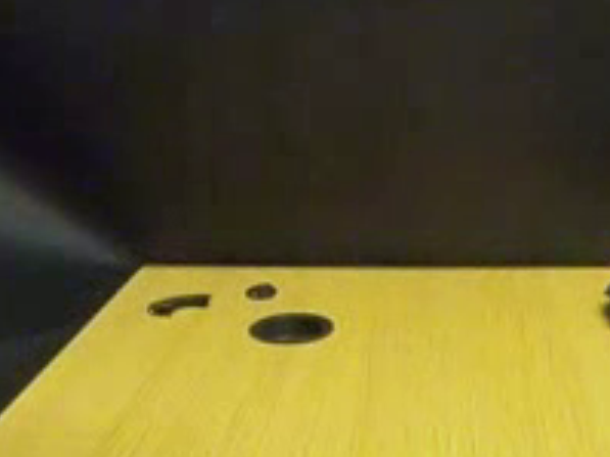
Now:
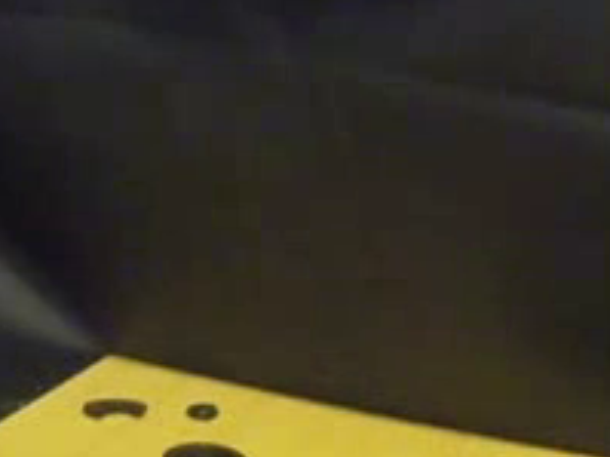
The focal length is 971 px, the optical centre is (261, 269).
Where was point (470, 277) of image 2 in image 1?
[502, 115]
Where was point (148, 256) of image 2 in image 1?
[177, 153]
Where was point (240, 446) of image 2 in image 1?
[315, 310]
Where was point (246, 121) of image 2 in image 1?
[270, 0]
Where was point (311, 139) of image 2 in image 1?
[335, 8]
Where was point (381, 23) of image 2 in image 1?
out of view
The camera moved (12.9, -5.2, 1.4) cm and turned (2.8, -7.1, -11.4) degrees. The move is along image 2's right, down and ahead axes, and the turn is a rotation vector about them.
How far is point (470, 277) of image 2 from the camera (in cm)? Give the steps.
Match in image 1: (502, 115)
Lens distortion: too large to triangulate
Depth ≈ 61.0 cm
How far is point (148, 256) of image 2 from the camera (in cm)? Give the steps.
Match in image 1: (177, 153)
Lens distortion: too large to triangulate
Depth ≈ 68.0 cm
